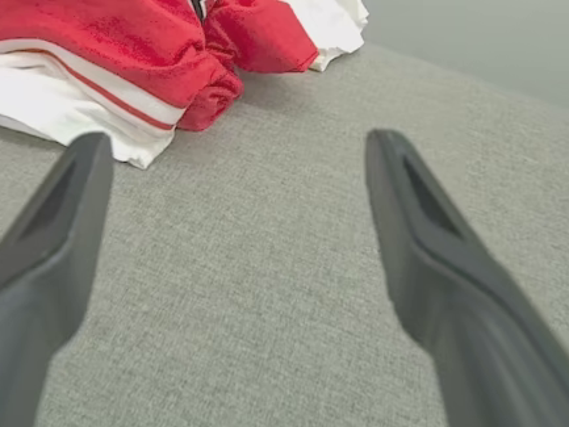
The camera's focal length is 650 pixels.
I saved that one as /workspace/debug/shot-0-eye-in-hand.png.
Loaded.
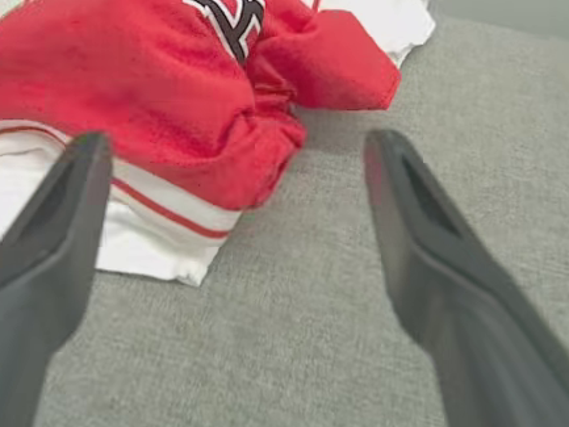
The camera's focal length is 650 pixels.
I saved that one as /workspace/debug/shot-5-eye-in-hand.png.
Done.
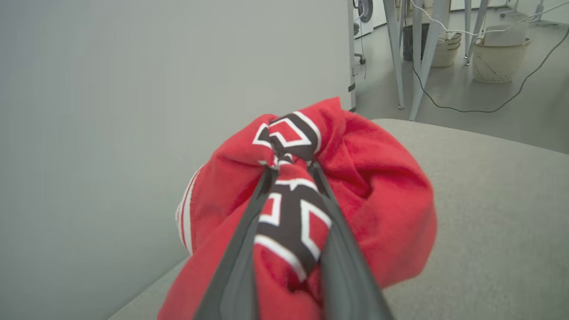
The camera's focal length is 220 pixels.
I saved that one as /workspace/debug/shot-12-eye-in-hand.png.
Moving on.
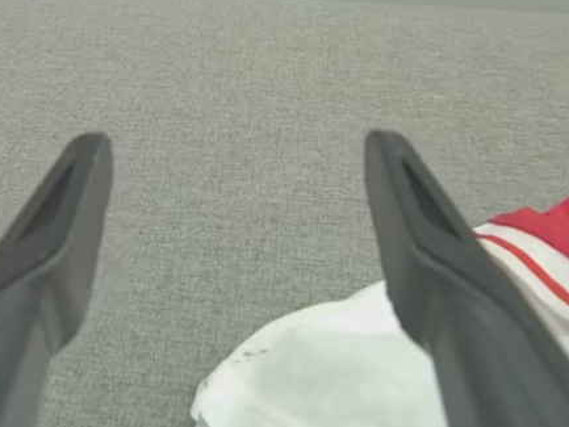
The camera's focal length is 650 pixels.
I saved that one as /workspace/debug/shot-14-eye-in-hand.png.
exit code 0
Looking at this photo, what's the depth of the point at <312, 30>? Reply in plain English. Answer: Along the camera's viewing axis, the point at <312, 30> is 37.5 centimetres out.
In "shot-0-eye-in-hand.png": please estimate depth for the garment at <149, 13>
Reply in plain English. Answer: Relative to the camera, the garment at <149, 13> sits at a depth of 28.9 centimetres.
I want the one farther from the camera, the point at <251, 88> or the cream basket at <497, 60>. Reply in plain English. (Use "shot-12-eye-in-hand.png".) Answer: Between the cream basket at <497, 60> and the point at <251, 88>, the one that lies farther from the camera is the cream basket at <497, 60>.
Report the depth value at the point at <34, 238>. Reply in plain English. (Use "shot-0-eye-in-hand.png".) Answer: The range from the camera to the point at <34, 238> is 8.1 centimetres.
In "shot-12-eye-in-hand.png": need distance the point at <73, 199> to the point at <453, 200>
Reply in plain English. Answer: The straight-line distance between the point at <73, 199> and the point at <453, 200> is 66.8 centimetres.
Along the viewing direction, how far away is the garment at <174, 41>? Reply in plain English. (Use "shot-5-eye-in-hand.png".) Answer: The depth of the garment at <174, 41> is 21.1 centimetres.
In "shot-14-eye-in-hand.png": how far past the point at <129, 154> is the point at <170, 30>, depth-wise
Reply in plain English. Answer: The depth of the point at <170, 30> exceeds that of the point at <129, 154> by 8.7 centimetres.
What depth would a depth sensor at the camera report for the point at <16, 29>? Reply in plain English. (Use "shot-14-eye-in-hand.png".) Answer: The z-distance from the camera to the point at <16, 29> is 36.5 centimetres.
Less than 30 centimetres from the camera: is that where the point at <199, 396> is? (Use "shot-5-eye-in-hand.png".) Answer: yes
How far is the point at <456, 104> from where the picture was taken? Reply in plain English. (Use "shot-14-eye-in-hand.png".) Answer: The camera sees the point at <456, 104> at a depth of 31.9 centimetres.
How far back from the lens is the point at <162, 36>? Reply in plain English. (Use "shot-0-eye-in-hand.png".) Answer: In camera coordinates, the point at <162, 36> has a depth of 29.0 centimetres.
